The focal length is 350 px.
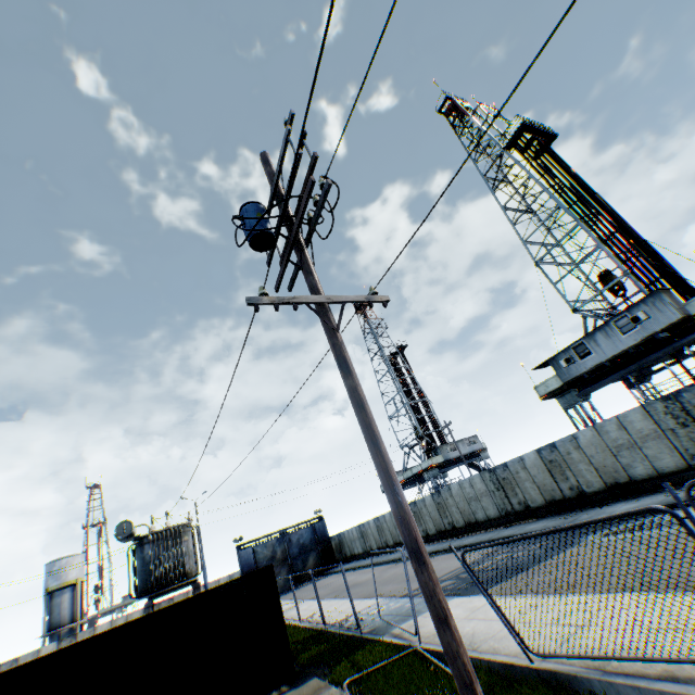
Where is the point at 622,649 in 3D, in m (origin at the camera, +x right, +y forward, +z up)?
(4.40, 5.56, -4.84)

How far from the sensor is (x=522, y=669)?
6.27 metres

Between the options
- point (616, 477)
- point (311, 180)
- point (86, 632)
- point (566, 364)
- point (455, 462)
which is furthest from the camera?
point (455, 462)

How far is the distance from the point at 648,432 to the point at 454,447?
29065 millimetres

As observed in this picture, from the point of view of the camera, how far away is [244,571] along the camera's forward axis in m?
39.0

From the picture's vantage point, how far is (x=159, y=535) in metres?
18.1

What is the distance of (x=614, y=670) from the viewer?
5.17 metres

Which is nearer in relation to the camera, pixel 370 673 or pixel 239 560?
pixel 370 673

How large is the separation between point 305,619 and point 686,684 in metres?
16.6

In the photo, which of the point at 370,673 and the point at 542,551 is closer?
the point at 370,673

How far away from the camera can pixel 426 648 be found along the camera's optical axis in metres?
8.66

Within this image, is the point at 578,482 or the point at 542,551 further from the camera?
the point at 578,482

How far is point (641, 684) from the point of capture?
4688mm

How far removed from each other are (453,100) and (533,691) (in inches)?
1655

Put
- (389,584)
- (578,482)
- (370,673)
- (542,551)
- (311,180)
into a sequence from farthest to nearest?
(389,584) > (578,482) > (542,551) > (370,673) > (311,180)

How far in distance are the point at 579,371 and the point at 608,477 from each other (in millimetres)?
6486

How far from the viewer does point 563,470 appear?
18.9 metres

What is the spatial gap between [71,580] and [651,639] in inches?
2365

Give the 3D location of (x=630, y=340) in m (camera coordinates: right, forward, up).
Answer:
(15.24, 18.72, 0.38)

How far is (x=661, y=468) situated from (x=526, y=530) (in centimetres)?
685

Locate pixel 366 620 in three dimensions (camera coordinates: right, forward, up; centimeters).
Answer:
(72, 1323, -1040)

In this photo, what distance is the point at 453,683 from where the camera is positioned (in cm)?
646

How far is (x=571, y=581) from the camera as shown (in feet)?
31.9
